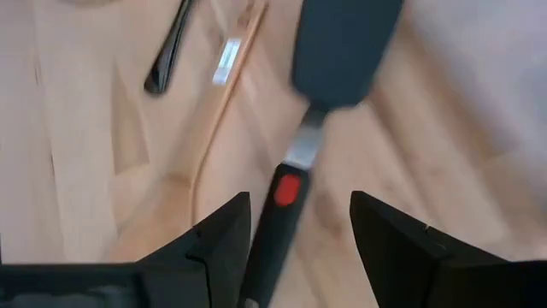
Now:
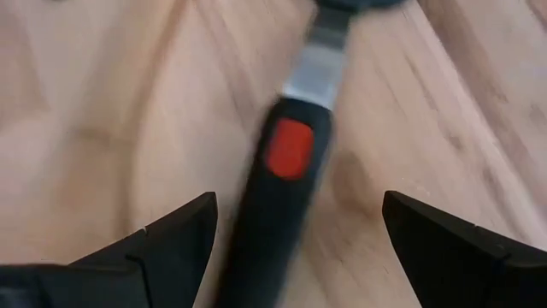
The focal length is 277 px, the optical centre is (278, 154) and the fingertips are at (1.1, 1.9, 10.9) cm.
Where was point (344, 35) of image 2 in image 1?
[321, 126]
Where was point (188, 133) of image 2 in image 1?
[230, 179]
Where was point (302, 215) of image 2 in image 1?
[295, 226]
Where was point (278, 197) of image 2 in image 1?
[281, 216]
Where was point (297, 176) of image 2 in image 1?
[291, 205]
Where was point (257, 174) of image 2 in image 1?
[268, 207]
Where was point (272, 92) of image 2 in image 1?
[280, 156]
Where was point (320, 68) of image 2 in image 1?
[306, 145]
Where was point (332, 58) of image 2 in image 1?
[313, 140]
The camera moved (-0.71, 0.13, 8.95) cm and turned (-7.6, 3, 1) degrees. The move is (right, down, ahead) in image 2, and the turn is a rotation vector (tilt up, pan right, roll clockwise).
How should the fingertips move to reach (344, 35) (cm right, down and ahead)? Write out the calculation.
Same point in image 1: (321, 126)
Lens distortion: small
Corrected for the turn = (321, 126) rotated by (7.6, -3, -1) degrees = (306, 88)
Parallax in y = 88 - 35 = 53 px
Pixels from centre = 88 - 154 = -66 px
Depth = (focal length * move down - pixels from centre * move ahead) / parallax = (277 * 0.13 - (-66) * 8.95) / 53 = (36.01 - (-590.7)) / 53 = 626.71 / 53 = 11.8 cm
Right of the camera = (x - centre x) * depth / focal length = (344 - 278) * 11.8 / 277 = 2.8 cm
Down from the camera = (y - centre y) * depth / focal length = (35 - 154) * 11.8 / 277 = -5.1 cm
Offset = (right, down, depth) - fingertips = (2.8, -5.1, 11.8) - (1.1, 1.9, 10.9) = (1.7, -7.0, 0.9) cm
Would the fingertips close on that exact spot? no
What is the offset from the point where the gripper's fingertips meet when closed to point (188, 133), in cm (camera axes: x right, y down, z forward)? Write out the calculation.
Same point in image 1: (230, 179)
Lens distortion: small
Corrected for the turn = (230, 179) rotated by (7.6, -3, -1) degrees = (215, 143)
Parallax in x = 215 - 188 = 27 px
Pixels from centre = 215 - 278 = -63 px
Depth = (focal length * move right - pixels from centre * move ahead) / parallax = (277 * (-0.71) - (-63) * 8.95) / 27 = (-196.67 - (-563.85)) / 27 = 367.18 / 27 = 13.6 cm
Right of the camera = (x - centre x) * depth / focal length = (188 - 278) * 13.6 / 277 = -4.4 cm
Down from the camera = (y - centre y) * depth / focal length = (133 - 154) * 13.6 / 277 = -1.0 cm
Offset = (right, down, depth) - fingertips = (-4.4, -1.0, 13.6) - (1.1, 1.9, 10.9) = (-5.5, -2.9, 2.7) cm
Would the fingertips close on that exact spot? no
